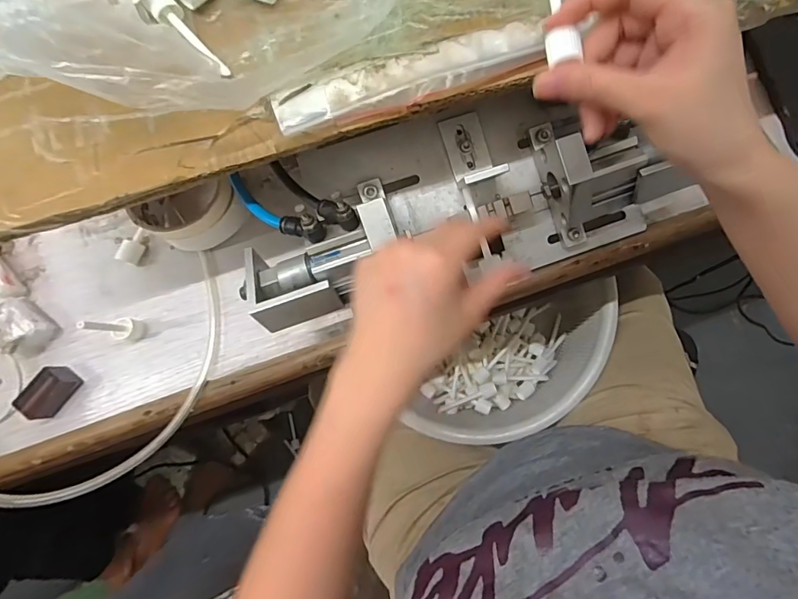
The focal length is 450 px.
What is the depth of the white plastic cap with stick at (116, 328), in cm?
38.2
